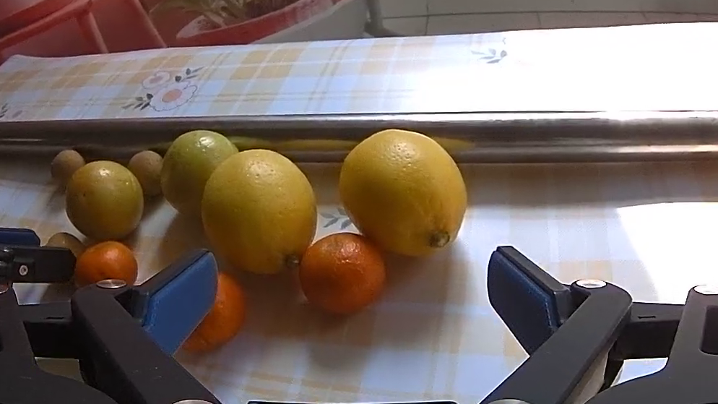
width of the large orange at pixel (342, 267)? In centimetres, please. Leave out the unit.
3.6
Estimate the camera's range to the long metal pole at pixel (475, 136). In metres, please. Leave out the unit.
0.276
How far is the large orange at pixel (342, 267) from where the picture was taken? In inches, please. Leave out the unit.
8.6
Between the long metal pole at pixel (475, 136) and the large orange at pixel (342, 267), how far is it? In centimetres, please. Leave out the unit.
10.4
